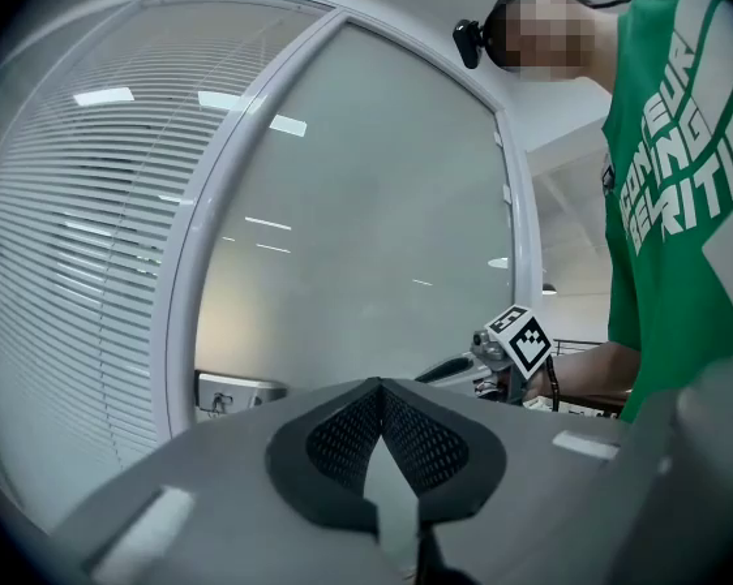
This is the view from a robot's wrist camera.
1. How far does the camera sit from point (317, 254) (cm)?
37.2 centimeters.
2. I'm trying to figure out if point (372, 463) or point (257, 232) is closer to the camera. Which?
Point (257, 232).
3. How far do you reckon point (317, 254) is from point (329, 371) (cm)?
23.1 centimeters.
4. What's the distance to point (329, 371) from the camera position (cm)?
37.6 centimeters.
5. What's the camera's distance to point (244, 250) (cm)?
32.5 centimeters.
6. Estimate depth: point (329, 331). Use cm.
37.8 centimeters.
7. Tell me how far into the scene point (436, 246) sits, measured from the camera. Use cm.
47.4 centimeters.
